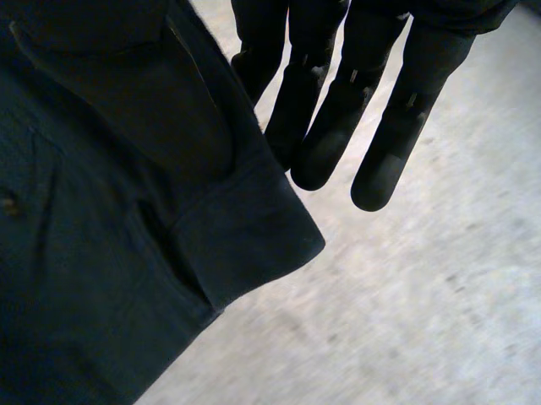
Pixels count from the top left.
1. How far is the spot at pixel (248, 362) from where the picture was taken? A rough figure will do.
51 cm
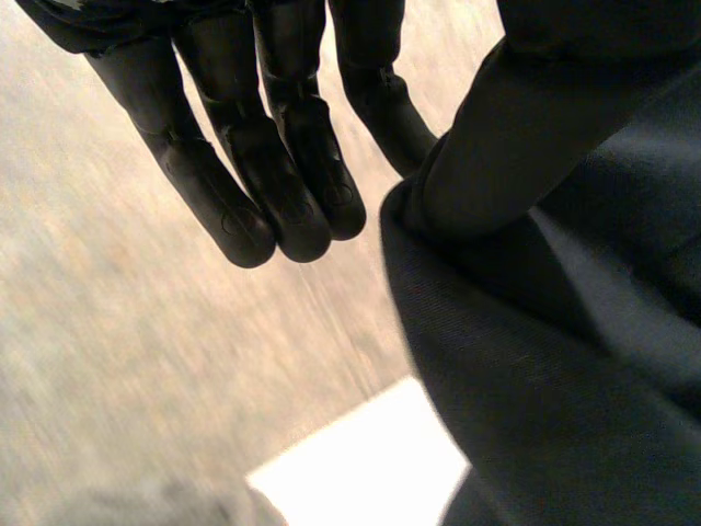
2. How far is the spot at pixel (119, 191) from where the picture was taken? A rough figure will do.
64 cm
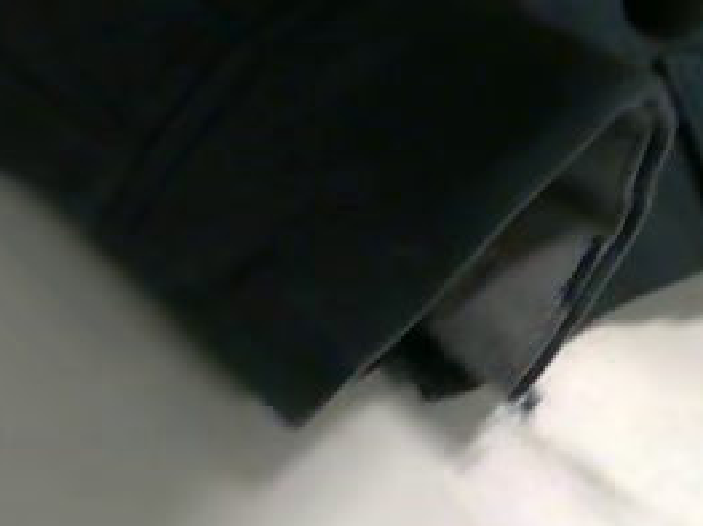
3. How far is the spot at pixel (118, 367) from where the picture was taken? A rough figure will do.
16 cm
